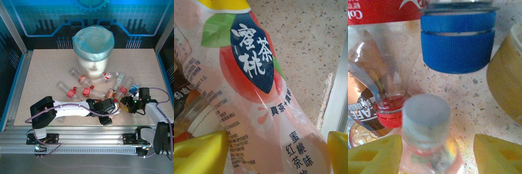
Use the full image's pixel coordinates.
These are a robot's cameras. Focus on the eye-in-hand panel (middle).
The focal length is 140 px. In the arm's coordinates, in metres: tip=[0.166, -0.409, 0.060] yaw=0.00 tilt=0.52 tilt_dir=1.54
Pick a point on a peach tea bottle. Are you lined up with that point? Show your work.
Peach tea bottle: pixel (250, 72)
Spot straight below the gripper: (277, 138)
Error right in the picture ≈ -0.014 m
Error up in the picture ≈ 0.040 m
Picture right, in the arm's axes = (cos(yaw), sin(yaw)) = (cos(0.00), sin(0.00)) = (1.000, 0.000)
Picture up, in the arm's axes = (-sin(yaw), cos(yaw)) = (0.000, 1.000)
Move = error right · picture right + error up · picture up = -0.014 · (1.000, 0.000) + 0.040 · (0.000, 1.000) = (-0.014, 0.040) m
New position = tip + move = (0.166, -0.409) + (-0.014, 0.040) = (0.152, -0.369) m
Distance to move = √((-0.014)² + 0.040²) = 0.042 m
Lined up (within 0.02 m)? 0.042 ≥ 0.02, so no
